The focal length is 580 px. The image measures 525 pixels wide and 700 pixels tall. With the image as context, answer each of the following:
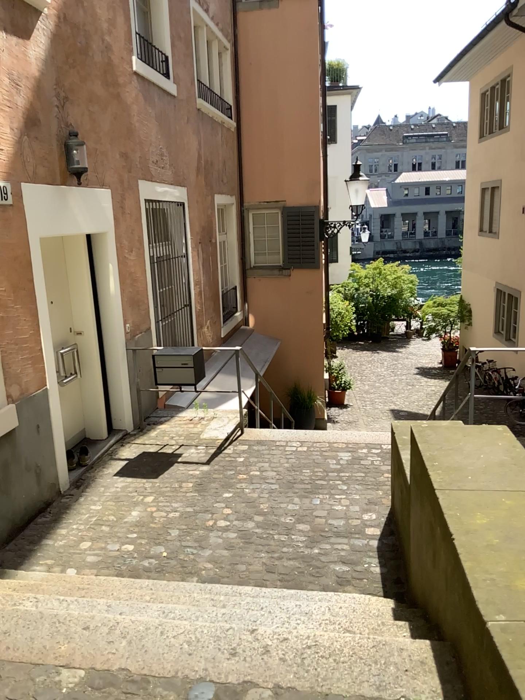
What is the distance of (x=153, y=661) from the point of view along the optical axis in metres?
2.00

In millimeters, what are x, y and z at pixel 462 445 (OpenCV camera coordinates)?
(962, 474, 2816)

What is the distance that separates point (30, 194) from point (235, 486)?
2.81 meters

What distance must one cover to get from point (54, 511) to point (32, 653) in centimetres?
244

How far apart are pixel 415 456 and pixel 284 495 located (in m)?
1.92

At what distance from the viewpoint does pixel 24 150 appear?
4.16 m

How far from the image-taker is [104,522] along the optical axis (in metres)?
4.21

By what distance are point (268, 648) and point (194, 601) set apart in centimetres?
59

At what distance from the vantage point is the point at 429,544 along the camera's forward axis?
2436mm

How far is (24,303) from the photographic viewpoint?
4.15 m

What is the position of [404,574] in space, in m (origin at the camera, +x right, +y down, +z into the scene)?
(0.84, 1.34, 3.44)

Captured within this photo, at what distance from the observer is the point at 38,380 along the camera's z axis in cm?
427

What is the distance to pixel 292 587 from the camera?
3.33m

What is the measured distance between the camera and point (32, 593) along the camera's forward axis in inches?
99.9

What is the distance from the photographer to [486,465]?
259cm

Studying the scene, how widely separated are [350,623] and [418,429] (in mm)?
1101

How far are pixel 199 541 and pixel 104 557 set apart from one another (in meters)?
0.62

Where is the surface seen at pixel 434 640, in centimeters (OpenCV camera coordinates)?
(65, 111, 222)
